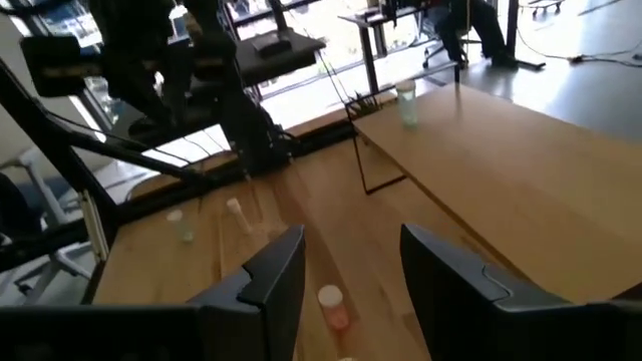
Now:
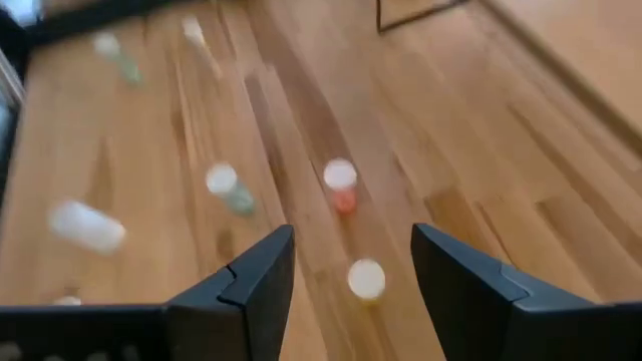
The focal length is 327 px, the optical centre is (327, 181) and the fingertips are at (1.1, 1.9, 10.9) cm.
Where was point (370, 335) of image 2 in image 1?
out of view
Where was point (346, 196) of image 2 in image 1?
[340, 315]
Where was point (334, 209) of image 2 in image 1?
[331, 327]
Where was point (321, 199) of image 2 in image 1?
[321, 320]
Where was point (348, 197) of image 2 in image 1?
[342, 316]
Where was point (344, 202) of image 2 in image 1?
[339, 320]
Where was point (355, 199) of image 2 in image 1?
[348, 318]
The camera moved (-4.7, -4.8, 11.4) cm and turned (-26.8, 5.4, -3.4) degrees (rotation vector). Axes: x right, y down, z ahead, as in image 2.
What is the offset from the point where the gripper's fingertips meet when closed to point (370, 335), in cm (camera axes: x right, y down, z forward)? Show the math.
Same point in image 1: out of view, so can't triangulate
Depth by eye ≈ 27.1 cm
Right of the camera = (x - centre x) × depth / focal length = (370 - 327) × 27.1 / 327 = 3.6 cm
Down from the camera = (y - centre y) × depth / focal length = (335 - 181) × 27.1 / 327 = 12.8 cm
Offset = (right, down, depth) - fingertips = (3.6, 12.8, 27.1) - (1.1, 1.9, 10.9) = (2.5, 10.9, 16.2) cm
Between the fingers? no
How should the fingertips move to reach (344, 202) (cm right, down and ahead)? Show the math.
Same point in image 1: (339, 320)
Lens distortion: small
Corrected for the turn = (339, 320) rotated by (26.8, -5.4, 3.4) degrees = (305, 159)
Shift in y = 159 - 202 = -43 px
Pixels from centre = 159 - 181 = -22 px
Depth = (focal length × move down - pixels from centre × move ahead) / shift = (327 × (-4.8) - (-22) × 11.4) / (-43) = (-1569.6 - (-250.8)) / (-43) = -1318.8 / (-43) = 30.7 cm
Right of the camera = (x - centre x) × depth / focal length = (344 - 327) × 30.7 / 327 = 1.6 cm
Down from the camera = (y - centre y) × depth / focal length = (202 - 181) × 30.7 / 327 = 2.0 cm
Offset = (right, down, depth) - fingertips = (1.6, 2.0, 30.7) - (1.1, 1.9, 10.9) = (0.5, 0.1, 19.8) cm
Between the fingers? no
